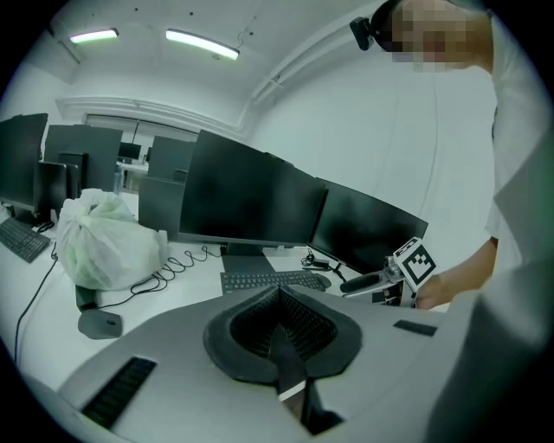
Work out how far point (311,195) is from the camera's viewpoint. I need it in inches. 21.9 in
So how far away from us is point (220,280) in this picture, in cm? 39.6 cm
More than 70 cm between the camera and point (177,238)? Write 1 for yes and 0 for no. 0
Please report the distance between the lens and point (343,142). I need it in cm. 88.6 cm
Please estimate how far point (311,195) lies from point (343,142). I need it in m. 0.721 m
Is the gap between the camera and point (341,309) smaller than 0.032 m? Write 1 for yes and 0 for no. 0
